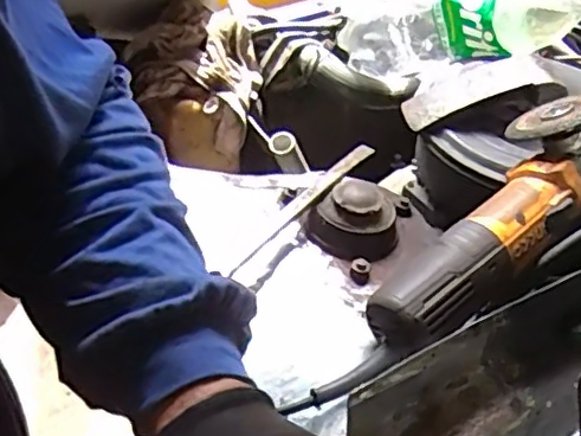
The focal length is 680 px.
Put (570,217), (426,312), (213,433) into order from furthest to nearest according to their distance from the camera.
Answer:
(570,217) > (426,312) > (213,433)

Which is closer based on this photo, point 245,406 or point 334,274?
point 245,406

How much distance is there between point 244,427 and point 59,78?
7.60 inches

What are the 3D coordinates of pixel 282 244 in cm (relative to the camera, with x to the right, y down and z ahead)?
(-0.5, 2.0, 53.6)

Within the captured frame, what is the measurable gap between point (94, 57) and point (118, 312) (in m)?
0.152

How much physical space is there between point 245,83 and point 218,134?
0.229 ft

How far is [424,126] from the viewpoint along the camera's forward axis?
2.112 feet

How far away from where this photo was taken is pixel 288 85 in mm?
891

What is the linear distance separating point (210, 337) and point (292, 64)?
0.585 m

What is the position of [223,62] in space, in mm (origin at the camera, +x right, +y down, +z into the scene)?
(-76, -184, 834)

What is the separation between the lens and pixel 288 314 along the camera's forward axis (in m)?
0.502

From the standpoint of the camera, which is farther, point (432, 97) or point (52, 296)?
point (432, 97)

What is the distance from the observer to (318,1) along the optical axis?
3.238ft

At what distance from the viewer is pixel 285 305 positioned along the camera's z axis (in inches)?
19.95

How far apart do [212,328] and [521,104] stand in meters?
0.424

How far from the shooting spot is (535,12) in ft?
2.238

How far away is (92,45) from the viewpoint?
416 millimetres

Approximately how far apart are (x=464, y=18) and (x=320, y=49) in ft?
0.665

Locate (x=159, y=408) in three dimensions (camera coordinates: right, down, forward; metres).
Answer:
(-0.057, 0.085, 0.326)

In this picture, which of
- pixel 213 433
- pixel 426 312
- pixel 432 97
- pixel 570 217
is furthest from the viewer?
pixel 432 97

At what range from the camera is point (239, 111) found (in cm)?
83.7

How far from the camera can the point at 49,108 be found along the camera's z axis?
0.342m

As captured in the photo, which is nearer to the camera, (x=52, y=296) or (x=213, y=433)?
(x=213, y=433)
